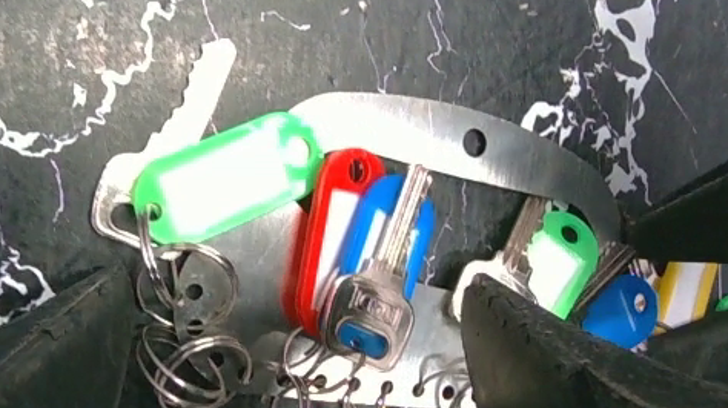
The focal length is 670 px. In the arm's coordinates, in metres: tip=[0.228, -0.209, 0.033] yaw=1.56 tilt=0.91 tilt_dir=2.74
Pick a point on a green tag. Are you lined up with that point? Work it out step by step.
Green tag: at (223, 181)
Spot straight below the gripper: (266, 275)
Offset right in the image ~ -0.012 m
Offset up in the image ~ 0.023 m
Image right, in the arm's axes = (cos(yaw), sin(yaw)) = (cos(1.56), sin(1.56)) = (0.011, 1.000)
Image up, in the arm's axes = (-sin(yaw), cos(yaw)) = (-1.000, 0.011)
Move = offset right * image right + offset up * image up = -0.012 * (0.011, 1.000) + 0.023 * (-1.000, 0.011) = (-0.023, -0.012) m
New position = tip + move = (0.228, -0.209) + (-0.023, -0.012) = (0.205, -0.221) m
Distance to move = sqrt((-0.023)**2 + (-0.012)**2) = 0.026 m
Lined up (within 0.02 m)? 0.026 >= 0.02, so no
